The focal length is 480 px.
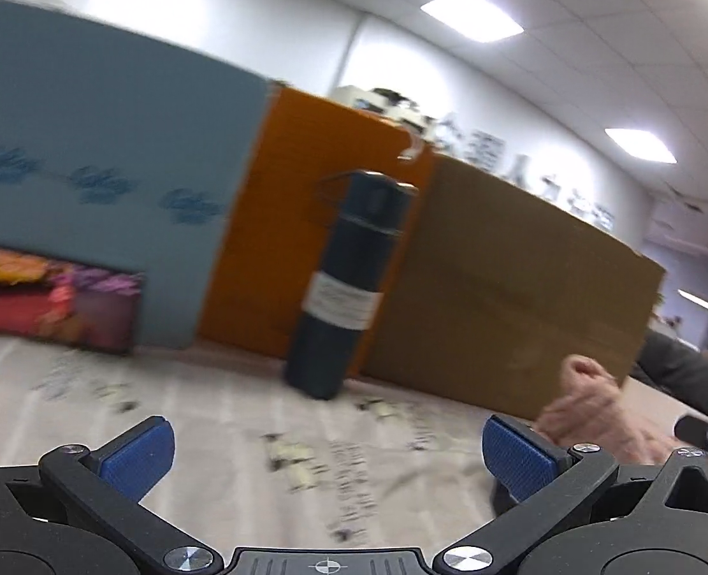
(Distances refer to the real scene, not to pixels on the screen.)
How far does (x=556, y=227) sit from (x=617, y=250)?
0.366 feet

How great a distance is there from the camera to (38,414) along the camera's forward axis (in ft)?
0.791

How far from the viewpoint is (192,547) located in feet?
0.202

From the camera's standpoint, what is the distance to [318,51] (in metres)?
3.771

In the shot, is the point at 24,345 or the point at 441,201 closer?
the point at 24,345

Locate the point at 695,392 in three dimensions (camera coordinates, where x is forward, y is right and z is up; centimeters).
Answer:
(149.3, 134.8, -39.4)

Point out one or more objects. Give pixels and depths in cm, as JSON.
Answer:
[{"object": "dark blue flask", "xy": [348, 286], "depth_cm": 44.1}, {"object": "blue panel", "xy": [23, 133], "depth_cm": 29.9}, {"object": "brown cardboard box", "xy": [513, 299], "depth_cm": 57.7}, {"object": "orange box", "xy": [303, 222], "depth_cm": 48.1}, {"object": "lit screen", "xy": [51, 305], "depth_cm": 33.7}]

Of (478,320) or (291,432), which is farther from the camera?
(478,320)

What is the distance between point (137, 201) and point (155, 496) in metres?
0.253

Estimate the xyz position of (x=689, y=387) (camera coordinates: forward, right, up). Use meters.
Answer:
(1.522, 1.337, -0.381)

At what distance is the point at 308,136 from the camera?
46.0 centimetres

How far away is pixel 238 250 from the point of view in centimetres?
47.8

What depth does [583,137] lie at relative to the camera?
4.743m

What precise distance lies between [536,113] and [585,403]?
4.852 meters

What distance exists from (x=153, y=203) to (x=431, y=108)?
13.793 feet

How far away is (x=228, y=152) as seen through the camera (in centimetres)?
40.3

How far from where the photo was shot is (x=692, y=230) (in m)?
4.887

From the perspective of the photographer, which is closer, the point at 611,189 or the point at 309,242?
the point at 309,242
